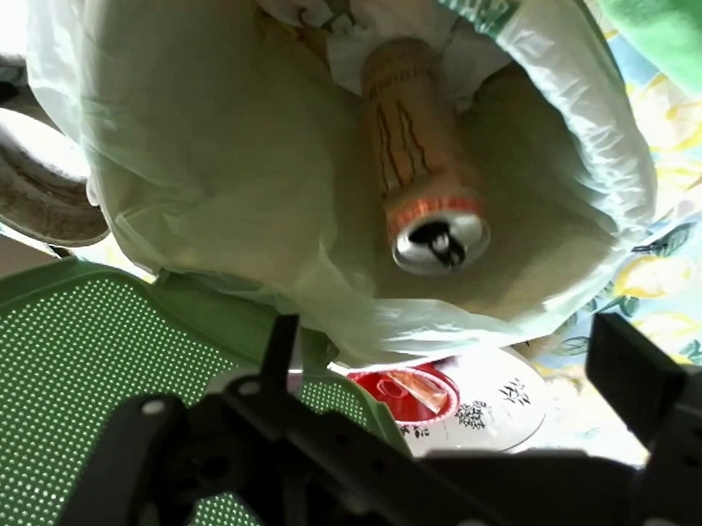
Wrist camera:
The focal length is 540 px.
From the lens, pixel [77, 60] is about 22 cm away.
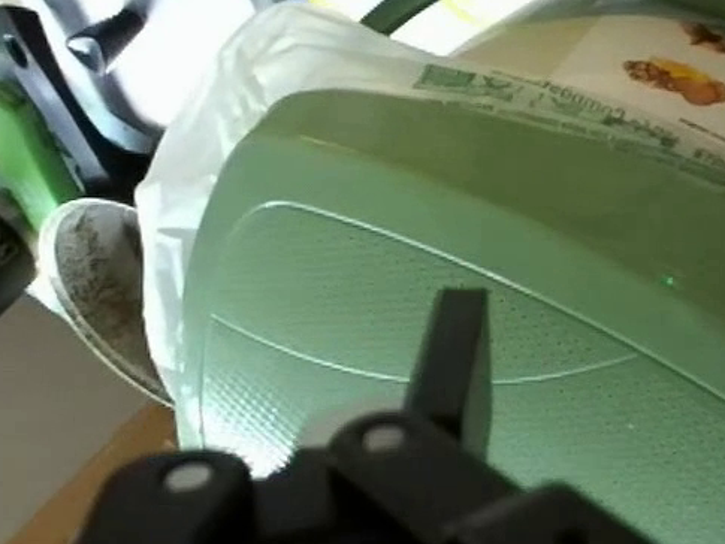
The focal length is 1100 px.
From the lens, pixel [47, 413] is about 163 cm away.
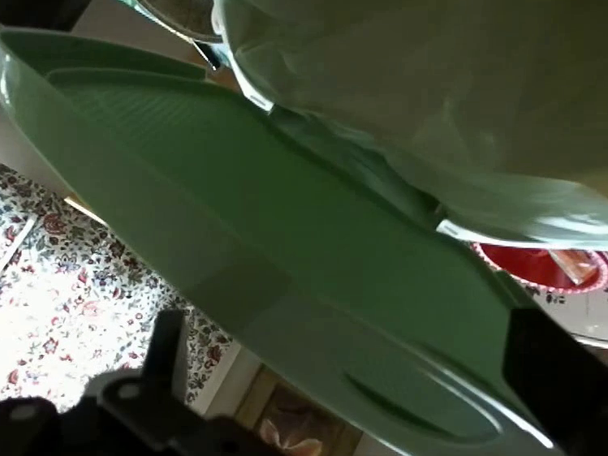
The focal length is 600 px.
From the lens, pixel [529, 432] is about 17 cm away.
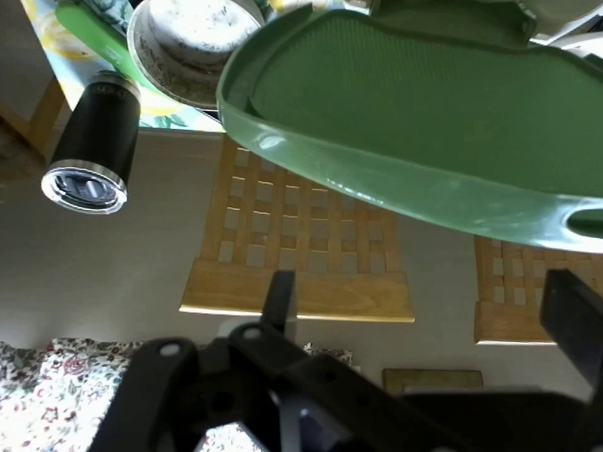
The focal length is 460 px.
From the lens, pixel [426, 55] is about 28 cm away.
